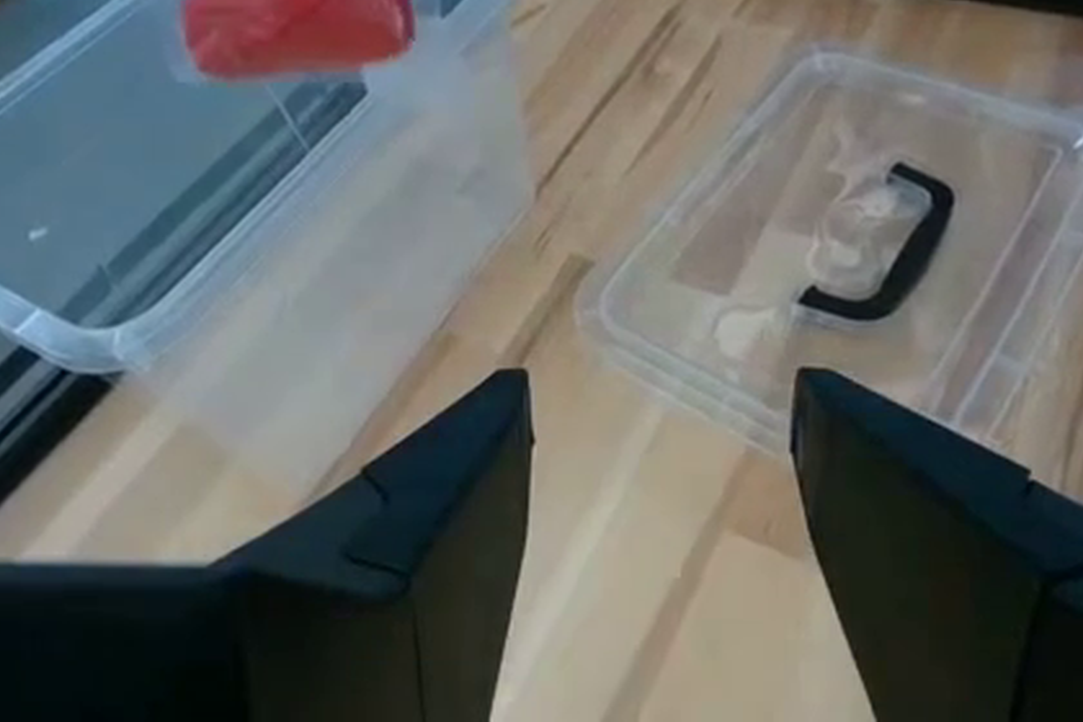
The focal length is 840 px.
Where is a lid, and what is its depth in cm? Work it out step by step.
Position in the image: (862, 248)
Edges: (702, 167), (1039, 336)
Span in pixels = √((1039 − 702)² + (336 − 167)²) = 377 px
Actual span ≈ 18.9 cm
Distance from the camera = focal length × actual span ÷ span in pixels = 840 × 18.9 ÷ 377 = 42.1 cm
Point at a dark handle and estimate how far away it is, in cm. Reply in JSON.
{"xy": [880, 305], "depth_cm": 39.3}
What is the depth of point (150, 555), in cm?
37.6
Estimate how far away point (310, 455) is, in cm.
38.3
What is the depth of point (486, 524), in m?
0.079
